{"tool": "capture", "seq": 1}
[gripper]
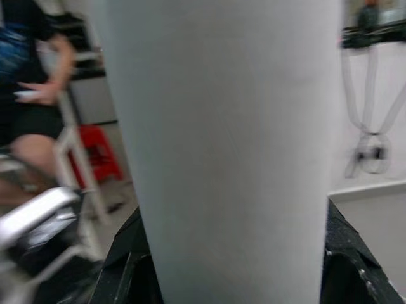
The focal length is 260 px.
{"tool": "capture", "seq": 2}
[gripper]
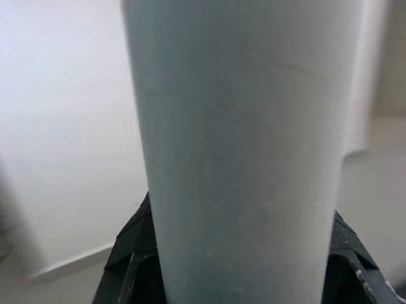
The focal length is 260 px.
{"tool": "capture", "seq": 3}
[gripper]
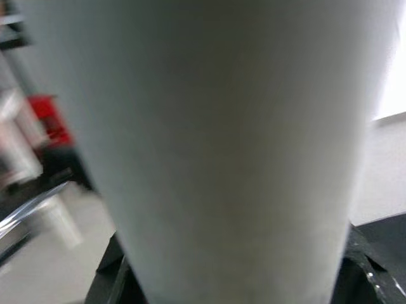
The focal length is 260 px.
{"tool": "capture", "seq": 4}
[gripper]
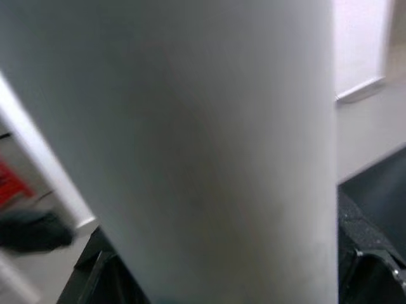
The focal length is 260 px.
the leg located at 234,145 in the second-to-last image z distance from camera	4.4 cm
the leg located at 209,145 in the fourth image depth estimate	4.6 cm
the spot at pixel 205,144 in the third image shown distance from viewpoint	4.4 cm
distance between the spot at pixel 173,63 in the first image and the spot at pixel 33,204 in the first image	16.5 cm
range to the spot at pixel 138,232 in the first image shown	6.8 cm
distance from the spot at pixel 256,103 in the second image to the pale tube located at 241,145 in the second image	0.8 cm
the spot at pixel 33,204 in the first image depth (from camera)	16.2 cm
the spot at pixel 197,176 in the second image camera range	5.1 cm
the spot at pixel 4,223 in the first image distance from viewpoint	14.6 cm
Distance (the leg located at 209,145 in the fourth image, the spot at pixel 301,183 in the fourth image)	2.2 cm
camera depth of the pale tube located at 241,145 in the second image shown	4.8 cm
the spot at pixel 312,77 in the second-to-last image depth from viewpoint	4.1 cm
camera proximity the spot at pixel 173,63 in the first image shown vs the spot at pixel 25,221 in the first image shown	The spot at pixel 173,63 in the first image shown
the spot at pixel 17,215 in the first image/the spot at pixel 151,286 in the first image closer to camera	The spot at pixel 151,286 in the first image
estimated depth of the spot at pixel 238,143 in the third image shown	4.4 cm
